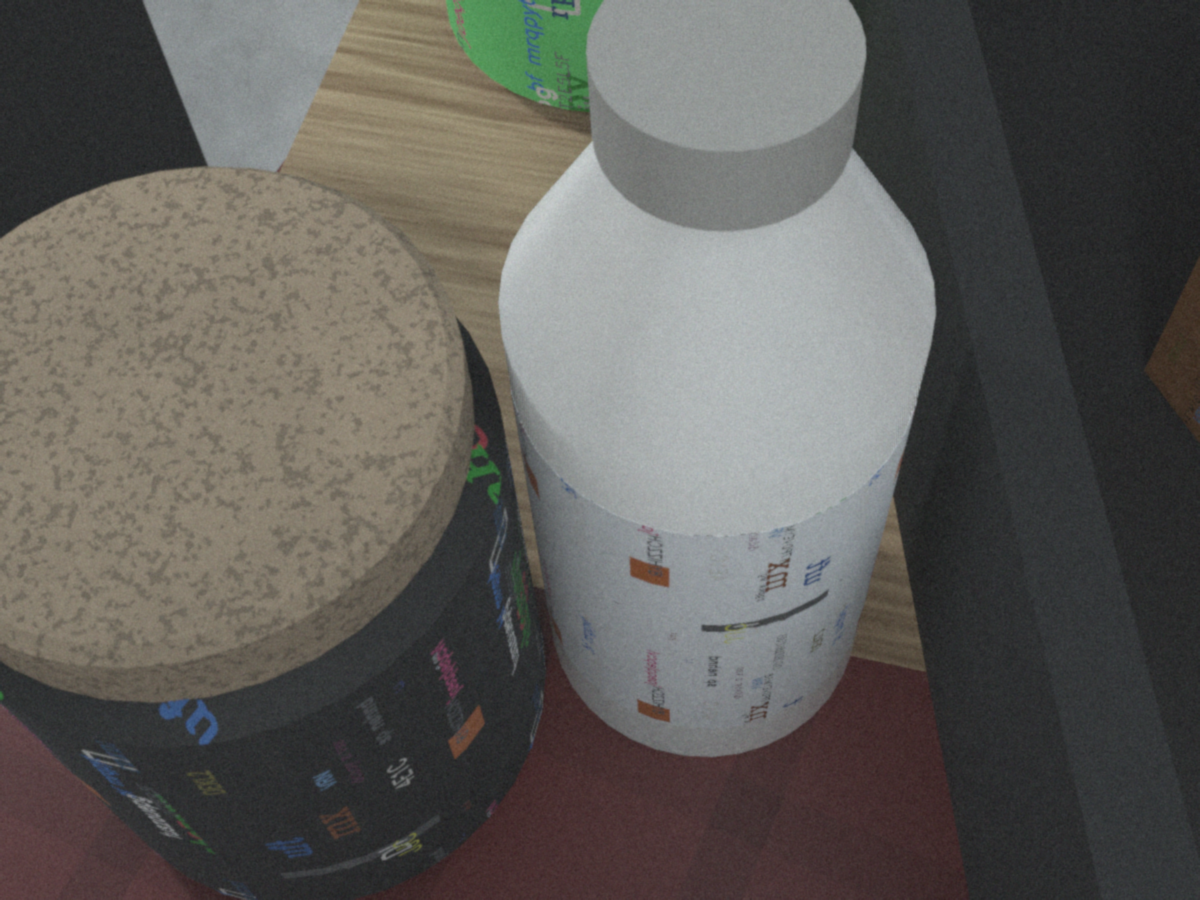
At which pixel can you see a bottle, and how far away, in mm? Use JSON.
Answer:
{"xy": [714, 370], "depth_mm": 180}

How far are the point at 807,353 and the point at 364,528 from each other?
0.186ft

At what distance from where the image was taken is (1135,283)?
32.0 cm

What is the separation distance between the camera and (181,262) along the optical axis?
0.666ft

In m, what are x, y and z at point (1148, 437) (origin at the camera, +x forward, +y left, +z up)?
(0.301, -0.109, 0.002)

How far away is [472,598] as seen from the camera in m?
0.21

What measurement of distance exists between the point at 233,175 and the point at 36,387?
40 millimetres

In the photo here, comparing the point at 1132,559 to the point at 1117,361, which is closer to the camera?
the point at 1132,559

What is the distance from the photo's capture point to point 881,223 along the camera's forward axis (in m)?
0.19

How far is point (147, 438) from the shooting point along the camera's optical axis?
189 mm

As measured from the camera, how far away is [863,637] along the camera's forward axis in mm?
285

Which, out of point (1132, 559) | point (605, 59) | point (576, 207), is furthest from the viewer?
point (1132, 559)

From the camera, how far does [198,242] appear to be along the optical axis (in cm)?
20.5

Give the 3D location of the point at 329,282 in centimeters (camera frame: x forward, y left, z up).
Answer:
(20.0, 3.6, 2.2)

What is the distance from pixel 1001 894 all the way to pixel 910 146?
0.405 feet

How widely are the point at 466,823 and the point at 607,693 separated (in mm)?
32

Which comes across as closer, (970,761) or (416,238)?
(970,761)

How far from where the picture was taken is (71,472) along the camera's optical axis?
0.19 metres
